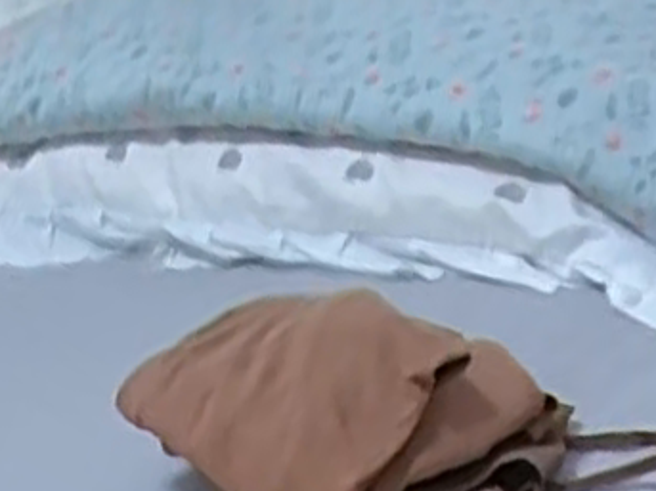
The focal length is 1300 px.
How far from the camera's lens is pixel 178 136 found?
1.064 m

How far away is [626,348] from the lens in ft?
2.613

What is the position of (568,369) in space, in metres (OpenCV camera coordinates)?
(0.146, 0.076, 0.779)

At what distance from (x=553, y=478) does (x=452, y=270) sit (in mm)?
259

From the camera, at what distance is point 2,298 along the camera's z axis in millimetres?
1105

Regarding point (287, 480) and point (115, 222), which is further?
point (115, 222)

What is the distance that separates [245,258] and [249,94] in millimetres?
127

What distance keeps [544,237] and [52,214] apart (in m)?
0.440

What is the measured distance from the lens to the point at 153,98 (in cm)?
104.8

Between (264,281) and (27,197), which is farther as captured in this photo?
(27,197)

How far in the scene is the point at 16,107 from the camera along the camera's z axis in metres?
1.120

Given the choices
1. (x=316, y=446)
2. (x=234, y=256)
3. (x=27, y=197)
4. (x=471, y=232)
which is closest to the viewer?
(x=316, y=446)

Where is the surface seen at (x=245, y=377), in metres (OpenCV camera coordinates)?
(-0.040, 0.065, 0.637)

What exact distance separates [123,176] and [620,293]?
0.442 meters

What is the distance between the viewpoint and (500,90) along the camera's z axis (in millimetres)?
927

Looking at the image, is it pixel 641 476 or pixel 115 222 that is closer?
pixel 641 476

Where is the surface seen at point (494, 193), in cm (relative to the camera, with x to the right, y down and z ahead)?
(11.9, -3.7, 92.1)

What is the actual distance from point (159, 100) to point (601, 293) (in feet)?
1.297

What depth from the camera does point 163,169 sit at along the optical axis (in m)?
1.069

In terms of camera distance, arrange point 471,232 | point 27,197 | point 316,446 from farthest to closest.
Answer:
point 27,197 > point 471,232 > point 316,446

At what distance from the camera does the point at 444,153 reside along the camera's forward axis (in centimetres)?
94.6

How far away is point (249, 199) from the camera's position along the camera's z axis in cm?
101.5

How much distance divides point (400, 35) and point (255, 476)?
456 mm
